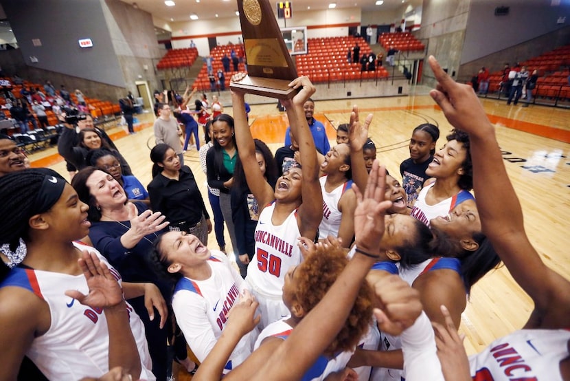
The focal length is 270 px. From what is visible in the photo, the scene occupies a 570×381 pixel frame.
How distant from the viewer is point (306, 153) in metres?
1.57

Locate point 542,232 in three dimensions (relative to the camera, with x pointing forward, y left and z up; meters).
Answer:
(3.69, -3.49, -0.57)

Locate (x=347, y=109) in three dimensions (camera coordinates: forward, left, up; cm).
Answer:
(1336, -308, 395)

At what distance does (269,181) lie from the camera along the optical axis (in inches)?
109

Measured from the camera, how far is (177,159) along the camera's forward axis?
8.90ft

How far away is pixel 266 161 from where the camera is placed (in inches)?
106

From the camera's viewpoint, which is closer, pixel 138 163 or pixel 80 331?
pixel 80 331

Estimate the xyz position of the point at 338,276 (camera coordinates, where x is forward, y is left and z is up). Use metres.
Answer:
(0.90, -0.18, -0.28)

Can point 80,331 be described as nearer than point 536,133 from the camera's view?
Yes

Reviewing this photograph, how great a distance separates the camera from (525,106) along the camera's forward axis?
11648 mm

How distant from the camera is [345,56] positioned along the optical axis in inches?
745

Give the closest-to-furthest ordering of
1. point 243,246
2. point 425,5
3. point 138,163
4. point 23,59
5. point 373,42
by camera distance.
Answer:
point 243,246, point 138,163, point 23,59, point 425,5, point 373,42

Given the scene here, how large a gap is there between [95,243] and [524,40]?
21405 millimetres

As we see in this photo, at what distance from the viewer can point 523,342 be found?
0.94 meters

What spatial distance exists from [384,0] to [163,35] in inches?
733

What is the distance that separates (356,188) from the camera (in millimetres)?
922

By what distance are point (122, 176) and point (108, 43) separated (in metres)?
16.5

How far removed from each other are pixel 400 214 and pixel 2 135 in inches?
138

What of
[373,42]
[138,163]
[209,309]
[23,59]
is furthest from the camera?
[373,42]

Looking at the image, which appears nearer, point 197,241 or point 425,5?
point 197,241

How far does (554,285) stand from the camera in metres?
0.95

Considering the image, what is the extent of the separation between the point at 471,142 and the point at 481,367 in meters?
0.82

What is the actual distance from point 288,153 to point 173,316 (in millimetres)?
2117
